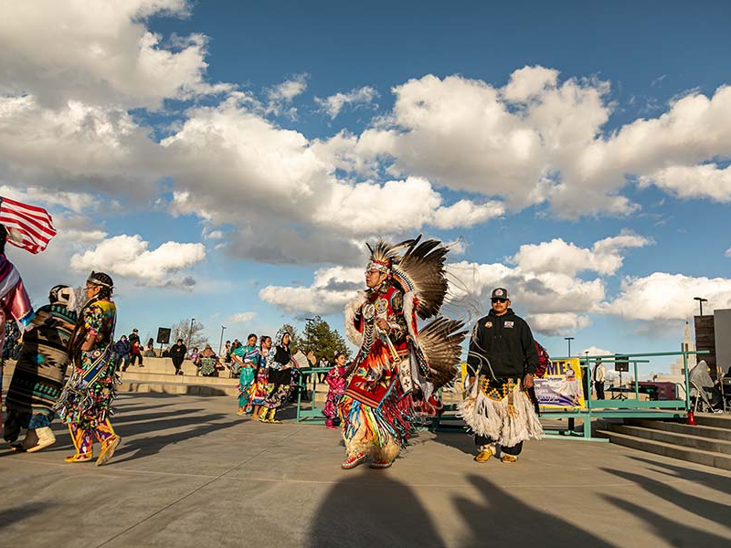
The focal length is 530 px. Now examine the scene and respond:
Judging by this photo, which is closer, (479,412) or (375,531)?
(375,531)

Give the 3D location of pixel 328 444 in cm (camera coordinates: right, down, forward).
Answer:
(-49, 226, 700)

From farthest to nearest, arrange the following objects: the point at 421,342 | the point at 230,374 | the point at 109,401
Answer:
the point at 230,374 > the point at 421,342 > the point at 109,401

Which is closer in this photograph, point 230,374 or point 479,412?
point 479,412

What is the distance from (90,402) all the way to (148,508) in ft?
5.88

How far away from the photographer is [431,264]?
6073 mm

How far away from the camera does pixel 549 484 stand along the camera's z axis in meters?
4.53

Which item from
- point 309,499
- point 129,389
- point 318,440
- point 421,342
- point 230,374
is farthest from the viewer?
point 230,374

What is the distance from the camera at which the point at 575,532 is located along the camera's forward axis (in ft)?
10.1

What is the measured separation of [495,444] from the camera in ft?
19.9

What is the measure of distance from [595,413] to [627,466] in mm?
2700

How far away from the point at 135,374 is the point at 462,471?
1930 centimetres

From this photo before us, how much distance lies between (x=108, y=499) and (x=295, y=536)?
1.42 meters

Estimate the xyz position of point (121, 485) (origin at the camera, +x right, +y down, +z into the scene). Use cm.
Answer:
(-173, 150, 376)

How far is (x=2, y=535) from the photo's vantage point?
265cm

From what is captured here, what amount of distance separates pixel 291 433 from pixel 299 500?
15.7ft

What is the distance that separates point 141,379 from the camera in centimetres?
2111

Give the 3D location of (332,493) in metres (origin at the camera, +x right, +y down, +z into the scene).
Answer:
(-0.24, 1.59, 3.82)

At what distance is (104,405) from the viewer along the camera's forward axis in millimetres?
4697

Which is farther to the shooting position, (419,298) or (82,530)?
(419,298)

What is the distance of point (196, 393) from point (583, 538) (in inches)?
695

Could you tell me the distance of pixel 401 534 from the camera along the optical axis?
2.93 metres

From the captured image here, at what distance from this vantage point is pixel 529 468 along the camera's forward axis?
17.9ft
